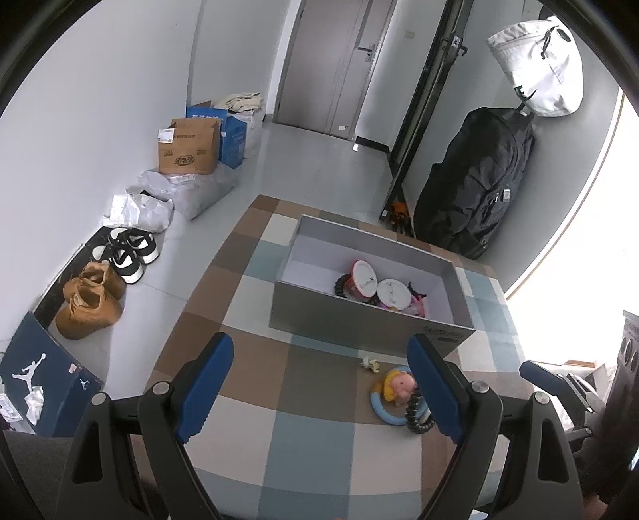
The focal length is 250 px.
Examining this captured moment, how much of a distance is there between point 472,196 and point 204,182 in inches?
38.38

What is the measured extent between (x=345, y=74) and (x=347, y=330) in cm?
249.3

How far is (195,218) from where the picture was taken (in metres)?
0.923

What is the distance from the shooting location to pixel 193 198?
874 mm

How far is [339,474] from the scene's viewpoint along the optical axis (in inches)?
5.41

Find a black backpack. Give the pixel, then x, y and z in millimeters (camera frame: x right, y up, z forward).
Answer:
(475, 188), at (350, 187, 444)

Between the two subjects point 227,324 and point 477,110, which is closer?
point 227,324

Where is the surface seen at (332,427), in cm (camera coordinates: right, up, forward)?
(1.0, -12.0, 16.5)

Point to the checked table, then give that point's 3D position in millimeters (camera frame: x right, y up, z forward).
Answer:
(304,452), at (-11, -132, 146)

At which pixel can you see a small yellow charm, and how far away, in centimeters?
[370, 363], 20.6 centimeters

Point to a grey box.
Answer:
(360,326)

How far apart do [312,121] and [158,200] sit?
1914 mm

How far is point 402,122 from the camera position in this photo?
6.614ft

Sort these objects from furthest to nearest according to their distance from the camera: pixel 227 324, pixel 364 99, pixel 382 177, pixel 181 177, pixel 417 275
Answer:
pixel 364 99, pixel 382 177, pixel 181 177, pixel 417 275, pixel 227 324

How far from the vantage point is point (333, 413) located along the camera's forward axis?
0.570 ft

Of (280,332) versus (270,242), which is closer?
(280,332)

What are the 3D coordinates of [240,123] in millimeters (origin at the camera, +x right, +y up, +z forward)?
(-432, 823, 1128)

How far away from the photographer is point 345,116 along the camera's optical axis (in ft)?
6.824

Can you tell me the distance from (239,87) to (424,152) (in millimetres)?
1386

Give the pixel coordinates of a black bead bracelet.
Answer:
(414, 422)

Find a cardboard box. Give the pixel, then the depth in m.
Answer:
[188,146], 0.830 m

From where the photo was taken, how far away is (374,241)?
0.828 feet

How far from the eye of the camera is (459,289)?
227 millimetres
